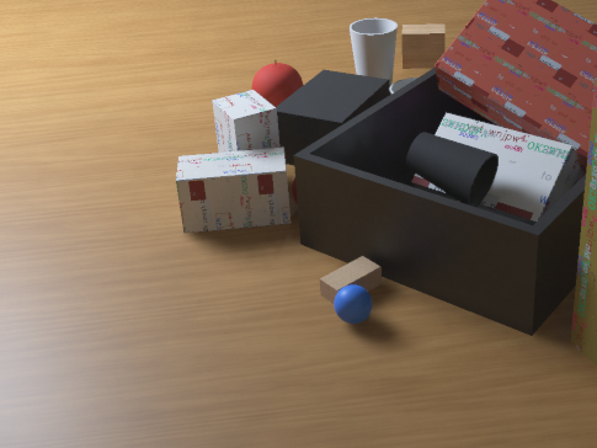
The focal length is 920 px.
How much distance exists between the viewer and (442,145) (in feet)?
3.32

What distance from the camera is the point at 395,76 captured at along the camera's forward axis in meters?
1.50

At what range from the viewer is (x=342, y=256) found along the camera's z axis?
1.05 meters

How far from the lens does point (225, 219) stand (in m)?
1.12

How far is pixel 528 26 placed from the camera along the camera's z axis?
3.565 feet

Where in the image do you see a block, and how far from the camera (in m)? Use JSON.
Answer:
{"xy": [422, 46], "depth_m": 1.499}

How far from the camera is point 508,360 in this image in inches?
35.27

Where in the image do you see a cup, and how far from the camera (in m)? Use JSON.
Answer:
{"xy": [453, 166], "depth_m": 0.995}

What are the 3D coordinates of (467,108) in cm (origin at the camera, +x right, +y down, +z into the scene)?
(24.0, -16.4, 129.7)

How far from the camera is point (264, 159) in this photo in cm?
112.3

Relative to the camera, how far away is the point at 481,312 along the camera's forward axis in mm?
952

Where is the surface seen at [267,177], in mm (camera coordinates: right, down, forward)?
(-37, -55, 1098)

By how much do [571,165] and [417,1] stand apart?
2.854ft
